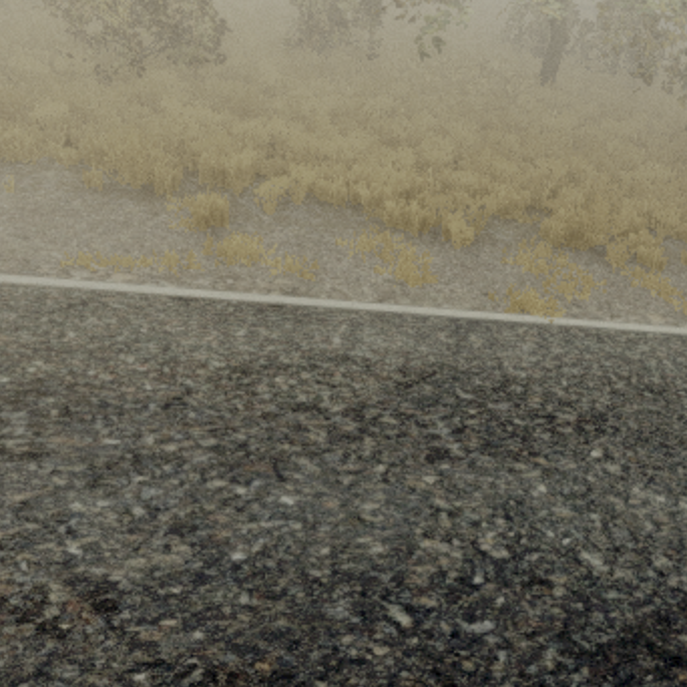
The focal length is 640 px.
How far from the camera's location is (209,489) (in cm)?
435

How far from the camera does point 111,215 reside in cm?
802

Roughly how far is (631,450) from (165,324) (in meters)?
4.09

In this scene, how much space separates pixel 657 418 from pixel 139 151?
6.90 m

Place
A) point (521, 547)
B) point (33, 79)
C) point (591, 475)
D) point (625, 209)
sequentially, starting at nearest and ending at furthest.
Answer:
point (521, 547)
point (591, 475)
point (625, 209)
point (33, 79)

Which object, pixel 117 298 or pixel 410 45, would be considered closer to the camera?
pixel 117 298

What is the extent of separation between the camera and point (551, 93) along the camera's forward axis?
1549 centimetres

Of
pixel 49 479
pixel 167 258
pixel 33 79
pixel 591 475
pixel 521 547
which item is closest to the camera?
pixel 521 547

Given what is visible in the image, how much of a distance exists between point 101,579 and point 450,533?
6.57 feet

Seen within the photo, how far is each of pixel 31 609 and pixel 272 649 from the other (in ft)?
4.04

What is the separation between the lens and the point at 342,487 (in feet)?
14.5

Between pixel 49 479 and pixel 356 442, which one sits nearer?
pixel 49 479

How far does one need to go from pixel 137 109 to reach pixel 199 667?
9.74 m

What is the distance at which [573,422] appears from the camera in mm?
5164

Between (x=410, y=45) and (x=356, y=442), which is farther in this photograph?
(x=410, y=45)

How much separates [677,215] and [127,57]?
1006 cm

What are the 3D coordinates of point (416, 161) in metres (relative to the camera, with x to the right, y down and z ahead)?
(1.32, -3.20, 10.96)

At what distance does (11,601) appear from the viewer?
3668 millimetres

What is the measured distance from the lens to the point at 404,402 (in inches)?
206

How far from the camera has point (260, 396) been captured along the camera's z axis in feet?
17.0

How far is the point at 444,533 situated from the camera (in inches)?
163

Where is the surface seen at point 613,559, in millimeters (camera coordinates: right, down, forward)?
(1764, 1392, 4040)

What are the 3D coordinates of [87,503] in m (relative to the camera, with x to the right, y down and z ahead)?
(-1.48, 0.93, 4.21)
